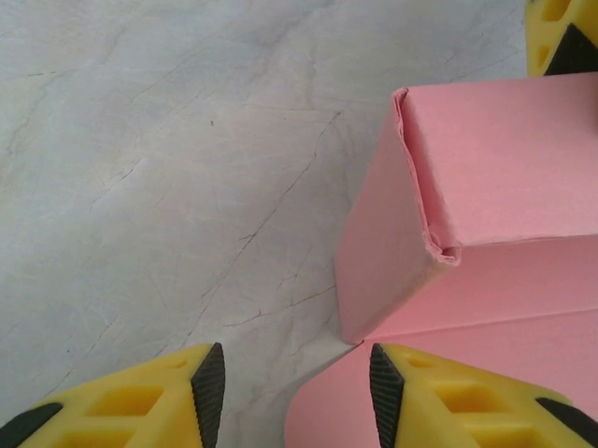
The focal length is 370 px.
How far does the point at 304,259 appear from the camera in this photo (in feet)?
0.567

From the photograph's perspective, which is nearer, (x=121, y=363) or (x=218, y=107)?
(x=121, y=363)

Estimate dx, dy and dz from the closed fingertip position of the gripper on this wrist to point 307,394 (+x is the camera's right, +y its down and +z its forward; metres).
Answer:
(0.005, 0.031, 0.050)

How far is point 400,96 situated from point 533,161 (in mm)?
31

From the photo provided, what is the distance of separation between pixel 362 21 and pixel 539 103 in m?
0.226

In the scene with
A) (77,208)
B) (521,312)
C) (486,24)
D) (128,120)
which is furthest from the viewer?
(486,24)

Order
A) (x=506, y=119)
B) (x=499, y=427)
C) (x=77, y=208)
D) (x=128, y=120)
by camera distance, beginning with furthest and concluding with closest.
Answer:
1. (x=128, y=120)
2. (x=77, y=208)
3. (x=506, y=119)
4. (x=499, y=427)

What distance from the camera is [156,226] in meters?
0.182

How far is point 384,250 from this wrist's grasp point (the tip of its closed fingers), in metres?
0.037

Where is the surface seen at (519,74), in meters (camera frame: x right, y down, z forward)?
(0.150, -0.101, 0.242)

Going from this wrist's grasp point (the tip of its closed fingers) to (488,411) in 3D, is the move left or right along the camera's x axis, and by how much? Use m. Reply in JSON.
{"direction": "right", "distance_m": 0.034}

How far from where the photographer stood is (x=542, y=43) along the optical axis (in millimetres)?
103

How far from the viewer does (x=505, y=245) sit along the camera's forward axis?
71 millimetres

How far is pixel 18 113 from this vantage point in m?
0.222

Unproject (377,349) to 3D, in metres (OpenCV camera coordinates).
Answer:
(0.020, 0.029, 0.087)

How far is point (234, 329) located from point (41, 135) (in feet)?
0.544

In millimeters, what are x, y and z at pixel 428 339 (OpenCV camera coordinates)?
(56, 47, 151)

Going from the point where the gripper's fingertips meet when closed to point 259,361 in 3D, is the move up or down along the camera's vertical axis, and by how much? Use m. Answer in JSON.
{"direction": "down", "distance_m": 0.021}

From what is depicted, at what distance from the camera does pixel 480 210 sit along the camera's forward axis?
71 mm

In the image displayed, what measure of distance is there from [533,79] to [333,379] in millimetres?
120

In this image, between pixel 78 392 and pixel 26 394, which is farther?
pixel 26 394

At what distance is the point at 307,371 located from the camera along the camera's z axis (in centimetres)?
14.8

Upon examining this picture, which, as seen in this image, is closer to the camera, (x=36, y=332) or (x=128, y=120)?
(x=36, y=332)

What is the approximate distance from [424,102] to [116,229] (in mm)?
157

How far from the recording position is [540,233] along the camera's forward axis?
70mm

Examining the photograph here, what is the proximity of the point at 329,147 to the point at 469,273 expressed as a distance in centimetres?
13.6

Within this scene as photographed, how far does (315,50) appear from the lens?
0.253m
